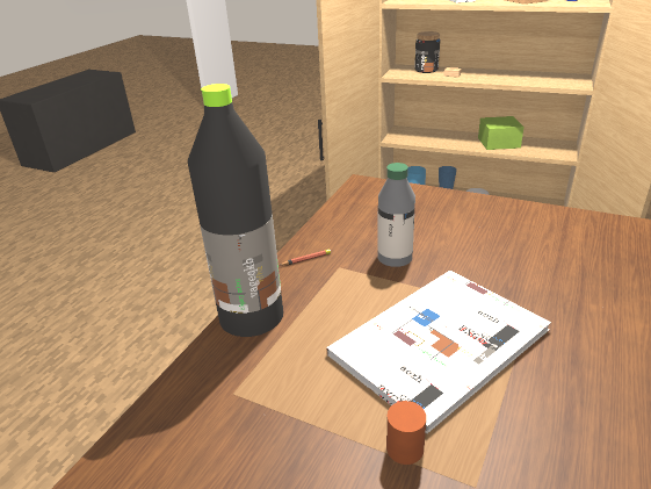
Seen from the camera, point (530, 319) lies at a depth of 0.686 meters.
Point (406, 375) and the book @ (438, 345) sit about 0.065 meters from each other.
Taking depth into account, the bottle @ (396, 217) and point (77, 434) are 1.168 meters apart.
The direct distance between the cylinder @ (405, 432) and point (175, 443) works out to 0.243 meters.
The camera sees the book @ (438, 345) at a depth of 0.655 meters.
